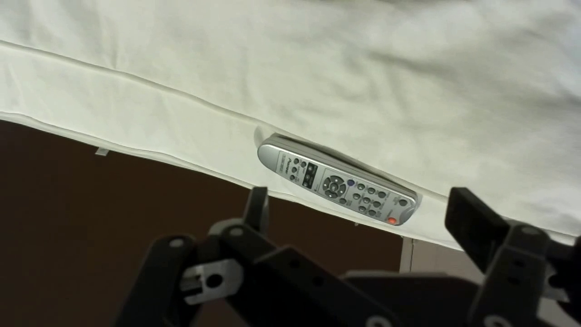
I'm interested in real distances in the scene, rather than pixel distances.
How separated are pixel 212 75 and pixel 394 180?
0.697 ft

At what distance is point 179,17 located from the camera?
0.333 metres

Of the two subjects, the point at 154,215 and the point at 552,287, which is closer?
the point at 552,287

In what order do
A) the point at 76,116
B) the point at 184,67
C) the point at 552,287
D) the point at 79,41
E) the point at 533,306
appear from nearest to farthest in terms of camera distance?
1. the point at 533,306
2. the point at 552,287
3. the point at 184,67
4. the point at 79,41
5. the point at 76,116

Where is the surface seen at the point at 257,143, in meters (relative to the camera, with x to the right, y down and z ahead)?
(-0.039, -0.024, 0.368)

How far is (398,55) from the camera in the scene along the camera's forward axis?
29.9 centimetres

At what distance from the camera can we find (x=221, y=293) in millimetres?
116

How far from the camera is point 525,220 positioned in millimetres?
298

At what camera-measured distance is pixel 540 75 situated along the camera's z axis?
28.7 centimetres

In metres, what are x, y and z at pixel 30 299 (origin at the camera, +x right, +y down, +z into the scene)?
(-0.946, 0.488, 1.204)

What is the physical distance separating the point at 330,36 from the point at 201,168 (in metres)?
0.237

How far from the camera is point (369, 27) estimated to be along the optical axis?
0.298m

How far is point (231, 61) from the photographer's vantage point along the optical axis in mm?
334

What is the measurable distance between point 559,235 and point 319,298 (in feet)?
1.057

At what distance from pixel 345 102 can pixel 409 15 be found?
0.093 meters

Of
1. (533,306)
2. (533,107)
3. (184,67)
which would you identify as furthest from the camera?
(184,67)

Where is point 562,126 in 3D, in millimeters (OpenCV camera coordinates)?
(226, -32, 280)

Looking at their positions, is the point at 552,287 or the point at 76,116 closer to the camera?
the point at 552,287

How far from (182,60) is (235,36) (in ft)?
0.221

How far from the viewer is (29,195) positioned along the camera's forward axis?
1.365 meters

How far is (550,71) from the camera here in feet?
0.943

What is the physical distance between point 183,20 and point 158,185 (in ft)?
4.254
